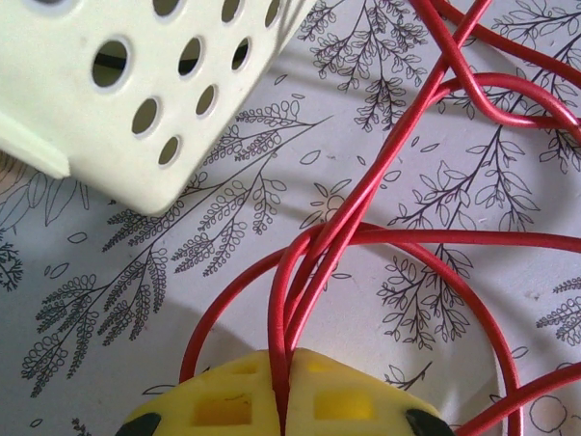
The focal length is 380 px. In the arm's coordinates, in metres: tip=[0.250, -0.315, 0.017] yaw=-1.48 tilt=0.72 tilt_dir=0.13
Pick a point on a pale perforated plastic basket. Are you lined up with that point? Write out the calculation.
Pale perforated plastic basket: at (130, 130)
Where the gripper would land, going straight down: (283, 368)
Offset right in the picture ≈ -0.023 m
Offset up in the picture ≈ 0.042 m
Picture right, in the arm's axes = (cos(yaw), sin(yaw)) = (cos(-1.48), sin(-1.48)) = (0.091, -0.996)
Picture up, in the arm's axes = (-sin(yaw), cos(yaw)) = (0.996, 0.091)
Move = offset right × picture right + offset up × picture up = -0.023 × (0.091, -0.996) + 0.042 × (0.996, 0.091) = (0.040, 0.027) m
Target = tip + move = (0.250, -0.315) + (0.040, 0.027) = (0.290, -0.288) m
Distance to move = √(0.040² + 0.027²) = 0.048 m
Lined up (within 0.02 m)? 0.048 ≥ 0.02, so no
